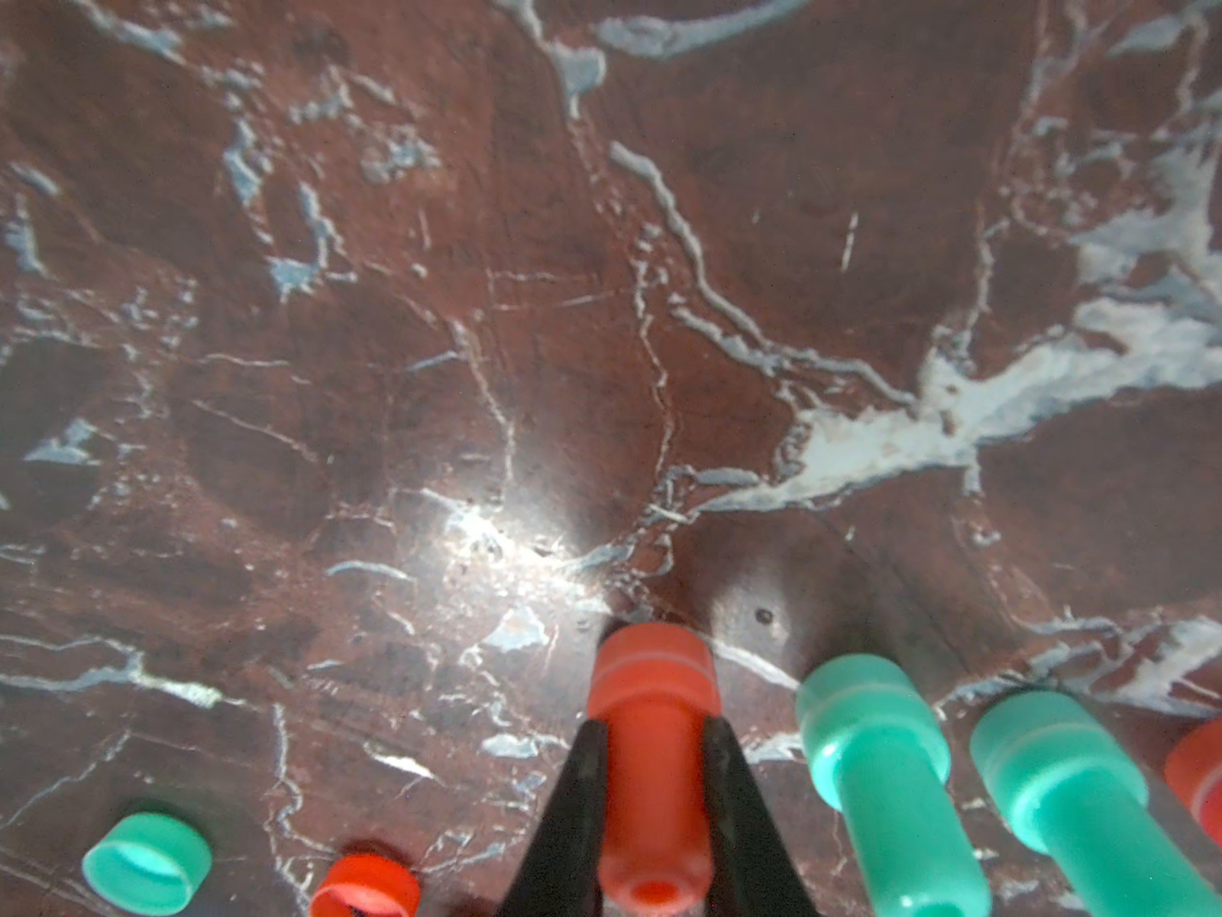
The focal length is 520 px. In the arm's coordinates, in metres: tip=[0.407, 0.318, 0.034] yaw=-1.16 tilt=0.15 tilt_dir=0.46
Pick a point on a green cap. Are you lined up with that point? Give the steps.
Green cap: at (146, 867)
Where the gripper would land: (654, 744)
Offset right in the image ≈ -0.132 m
Offset up in the image ≈ -0.059 m
Image right, in the arm's axes = (cos(yaw), sin(yaw)) = (cos(-1.16), sin(-1.16)) = (0.399, -0.917)
Image up, in the arm's axes = (-sin(yaw), cos(yaw)) = (0.917, 0.399)
Move = offset right × image right + offset up × image up = -0.132 × (0.399, -0.917) + (-0.059) × (0.917, 0.399) = (-0.107, 0.098) m
Goal = tip + move = (0.407, 0.318) + (-0.107, 0.098) = (0.300, 0.416) m
Distance to move = √((-0.107)² + 0.098²) = 0.145 m
Lined up (within 0.02 m)? 0.145 ≥ 0.02, so no
